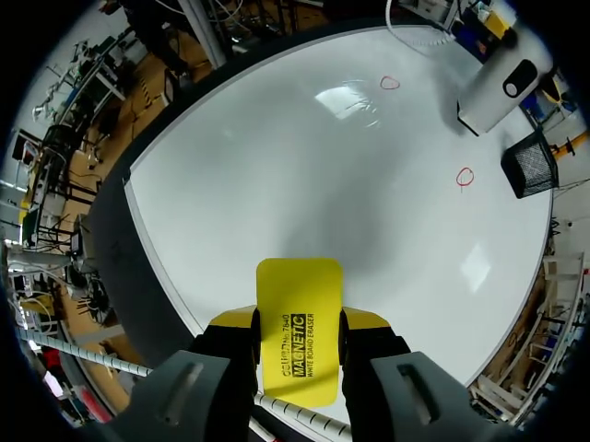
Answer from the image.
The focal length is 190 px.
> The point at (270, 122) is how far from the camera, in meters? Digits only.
0.193
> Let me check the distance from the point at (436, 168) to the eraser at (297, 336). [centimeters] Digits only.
21.7
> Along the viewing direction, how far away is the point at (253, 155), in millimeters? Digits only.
189
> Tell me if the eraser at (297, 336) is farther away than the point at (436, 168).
no
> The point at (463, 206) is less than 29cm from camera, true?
yes
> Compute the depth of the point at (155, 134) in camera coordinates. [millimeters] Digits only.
209
